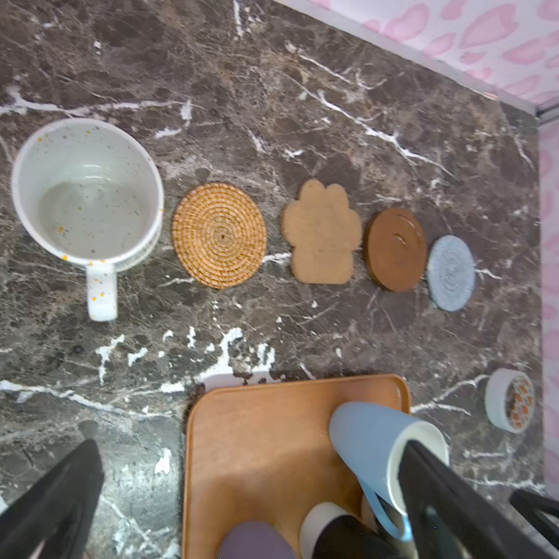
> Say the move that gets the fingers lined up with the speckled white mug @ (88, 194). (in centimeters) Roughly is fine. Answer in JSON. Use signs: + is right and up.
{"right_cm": -14, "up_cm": 3}
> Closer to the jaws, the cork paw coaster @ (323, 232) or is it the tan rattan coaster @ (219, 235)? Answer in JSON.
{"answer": "tan rattan coaster"}
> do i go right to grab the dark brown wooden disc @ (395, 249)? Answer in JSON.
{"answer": true}
